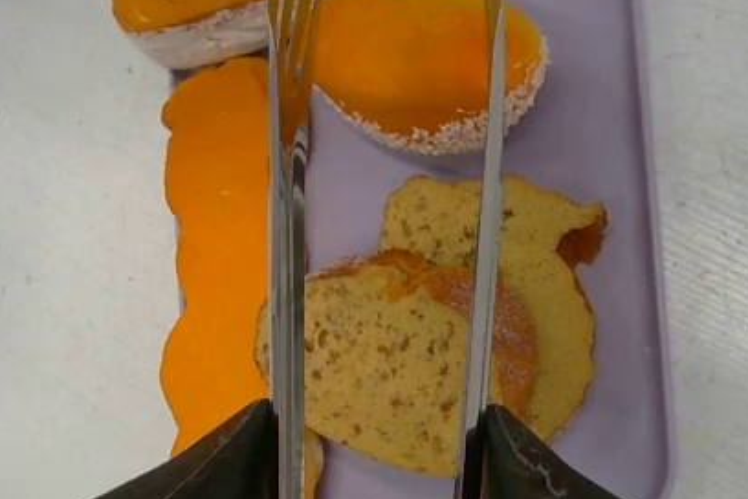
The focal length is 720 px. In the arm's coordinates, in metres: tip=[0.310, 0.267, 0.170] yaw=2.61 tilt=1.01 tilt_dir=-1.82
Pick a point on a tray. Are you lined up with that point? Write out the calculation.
Tray: pixel (580, 144)
Where the gripper would land if lowered vertically: (466, 414)
Offset right in the picture ≈ 0.016 m
Offset up in the picture ≈ 0.103 m
Picture right, in the arm's axes = (cos(yaw), sin(yaw)) = (cos(2.61), sin(2.61)) = (-0.862, 0.507)
Picture up, in the arm's axes = (-sin(yaw), cos(yaw)) = (-0.507, -0.862)
Move = offset right × picture right + offset up × picture up = 0.016 × (-0.862, 0.507) + 0.103 × (-0.507, -0.862) = (-0.066, -0.081) m
Goal = tip + move = (0.310, 0.267) + (-0.066, -0.081) = (0.244, 0.186) m
Distance to move = √((-0.066)² + (-0.081)²) = 0.104 m
Lined up (within 0.02 m)? 0.104 ≥ 0.02, so no
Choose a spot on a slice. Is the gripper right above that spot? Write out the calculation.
Slice: pixel (389, 312)
Where the gripper would land if lowered vertically: (466, 414)
Offset right in the picture ≈ -0.046 m
Offset up in the picture ≈ 0.035 m
Picture right, in the arm's axes = (cos(yaw), sin(yaw)) = (cos(2.61), sin(2.61)) = (-0.862, 0.507)
Picture up, in the arm's axes = (-sin(yaw), cos(yaw)) = (-0.507, -0.862)
Move = offset right × picture right + offset up × picture up = -0.046 × (-0.862, 0.507) + 0.035 × (-0.507, -0.862) = (0.022, -0.053) m
Goal = tip + move = (0.310, 0.267) + (0.022, -0.053) = (0.332, 0.214) m
Distance to move = √(0.022² + (-0.053)²) = 0.057 m
Lined up (within 0.02 m)? 0.057 ≥ 0.02, so no
